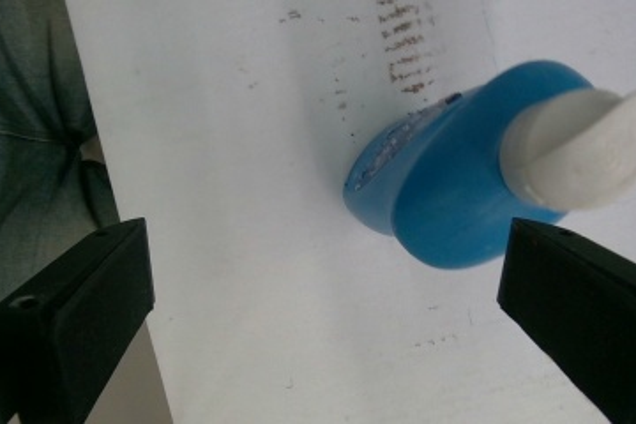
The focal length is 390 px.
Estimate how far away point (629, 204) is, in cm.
29.1
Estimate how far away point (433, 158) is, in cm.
14.0
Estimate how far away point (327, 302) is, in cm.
30.2
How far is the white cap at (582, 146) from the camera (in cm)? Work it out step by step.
True size ≈ 3.2 cm
Endpoints: (582, 90), (582, 207)
Apparent size = 207 − 90 = 117 px
Depth = focal length × true size ÷ apparent size = 390 × 3.2 ÷ 117 = 10.7 cm
